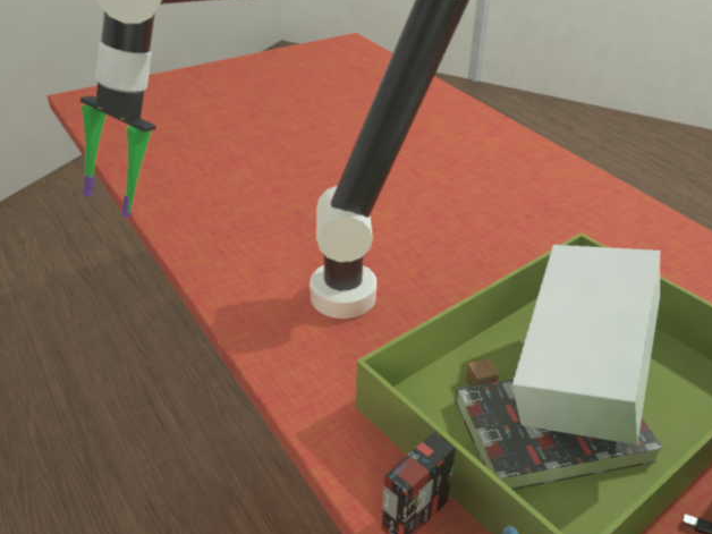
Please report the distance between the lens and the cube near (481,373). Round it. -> Somewhere near 84 centimetres.
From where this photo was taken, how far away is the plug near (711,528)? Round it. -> Somewhere near 71 centimetres.
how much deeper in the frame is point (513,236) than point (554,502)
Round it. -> Around 38 centimetres, I think.
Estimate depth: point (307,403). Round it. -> Looks like 84 centimetres.
